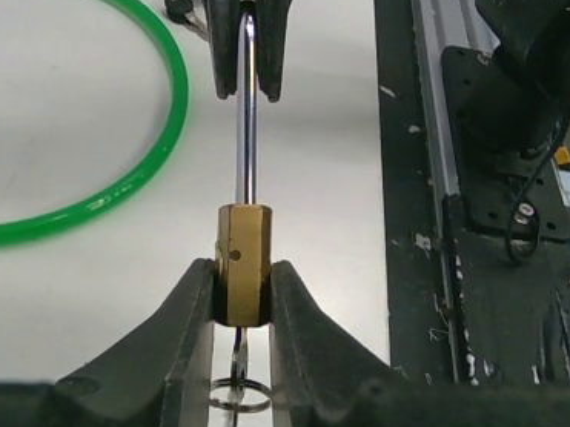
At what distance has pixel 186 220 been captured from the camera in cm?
36.8

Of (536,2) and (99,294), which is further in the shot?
(536,2)

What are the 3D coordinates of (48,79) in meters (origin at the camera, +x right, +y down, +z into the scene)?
(-0.173, -0.098, 0.425)

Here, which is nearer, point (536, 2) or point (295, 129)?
point (536, 2)

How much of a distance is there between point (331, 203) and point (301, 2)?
0.786 ft

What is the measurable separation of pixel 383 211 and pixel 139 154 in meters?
0.168

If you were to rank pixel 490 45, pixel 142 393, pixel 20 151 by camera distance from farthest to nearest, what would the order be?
pixel 490 45, pixel 20 151, pixel 142 393

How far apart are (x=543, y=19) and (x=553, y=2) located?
1.0 cm

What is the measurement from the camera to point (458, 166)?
0.430 metres

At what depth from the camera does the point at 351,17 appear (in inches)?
21.52

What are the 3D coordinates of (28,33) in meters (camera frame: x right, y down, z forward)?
(-0.201, -0.142, 0.453)

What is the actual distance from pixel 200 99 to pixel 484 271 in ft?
0.758

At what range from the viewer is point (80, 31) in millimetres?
465

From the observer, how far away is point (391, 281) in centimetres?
38.4

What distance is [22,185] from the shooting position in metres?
0.361

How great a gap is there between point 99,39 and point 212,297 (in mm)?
391

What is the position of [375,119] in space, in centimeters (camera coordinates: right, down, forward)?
(6.9, -7.3, 46.1)

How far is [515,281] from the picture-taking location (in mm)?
380

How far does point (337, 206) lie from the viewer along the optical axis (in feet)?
1.305

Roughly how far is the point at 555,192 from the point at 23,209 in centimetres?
35.6

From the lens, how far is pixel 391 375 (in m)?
0.081

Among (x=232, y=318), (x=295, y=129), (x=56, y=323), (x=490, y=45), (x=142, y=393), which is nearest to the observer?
(x=142, y=393)

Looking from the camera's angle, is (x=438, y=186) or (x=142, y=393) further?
(x=438, y=186)
